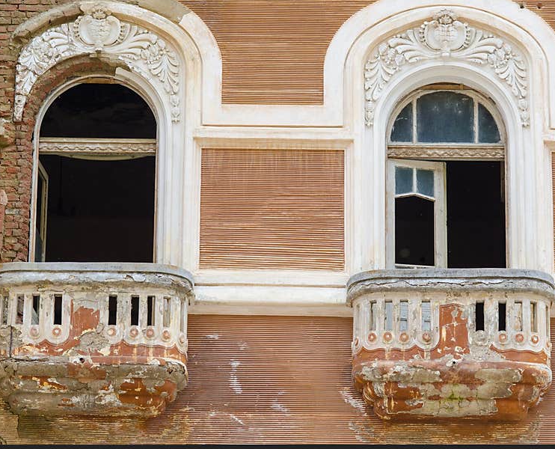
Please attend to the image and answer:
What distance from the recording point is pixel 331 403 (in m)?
16.2

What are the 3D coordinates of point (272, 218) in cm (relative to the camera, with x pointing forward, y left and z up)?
(1669, 5, 5)

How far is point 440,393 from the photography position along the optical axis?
618 inches

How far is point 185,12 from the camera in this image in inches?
681

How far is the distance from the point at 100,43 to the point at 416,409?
476cm

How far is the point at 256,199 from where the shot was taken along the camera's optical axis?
16.8m

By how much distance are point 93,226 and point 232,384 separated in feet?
20.3

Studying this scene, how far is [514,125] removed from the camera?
17.0 metres

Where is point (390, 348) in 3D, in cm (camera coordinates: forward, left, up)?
(1575, -102, -112)

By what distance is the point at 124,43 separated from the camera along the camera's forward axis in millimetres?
17215

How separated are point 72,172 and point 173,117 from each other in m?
1.86

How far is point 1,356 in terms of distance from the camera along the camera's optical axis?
15670mm

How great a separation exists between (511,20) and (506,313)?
10.4ft

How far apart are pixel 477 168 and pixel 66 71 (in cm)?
418

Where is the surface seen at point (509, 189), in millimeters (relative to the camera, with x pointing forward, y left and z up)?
(16899, -2245, 336)

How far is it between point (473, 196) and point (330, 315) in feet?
7.57

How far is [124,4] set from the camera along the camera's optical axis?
17295 mm

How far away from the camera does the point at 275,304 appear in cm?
1636
